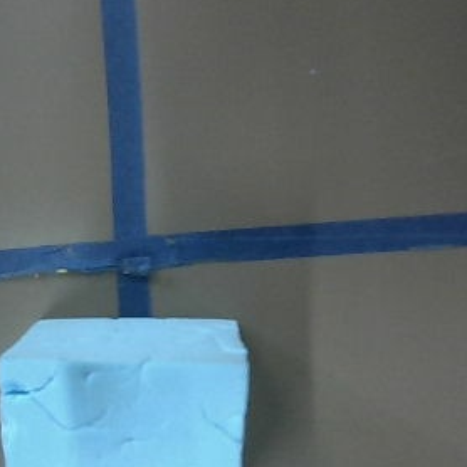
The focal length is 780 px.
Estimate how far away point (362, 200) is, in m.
0.23
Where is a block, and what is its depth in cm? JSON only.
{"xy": [123, 410], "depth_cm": 18.2}
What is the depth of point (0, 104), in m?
0.23
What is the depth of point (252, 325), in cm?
23.6
